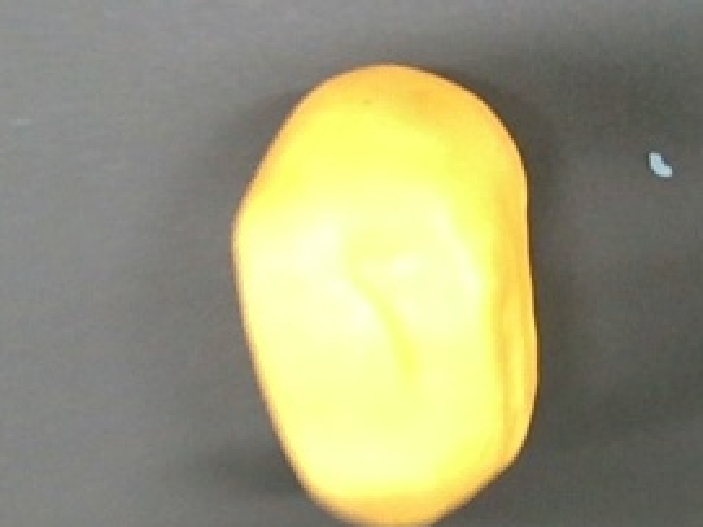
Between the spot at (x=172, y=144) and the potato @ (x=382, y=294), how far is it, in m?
0.074
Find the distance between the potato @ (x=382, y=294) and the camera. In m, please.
0.179
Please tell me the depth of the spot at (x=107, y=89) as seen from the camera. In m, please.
0.227
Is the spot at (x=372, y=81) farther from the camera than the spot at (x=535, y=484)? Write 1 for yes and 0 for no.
0
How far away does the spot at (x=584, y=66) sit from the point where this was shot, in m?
0.222
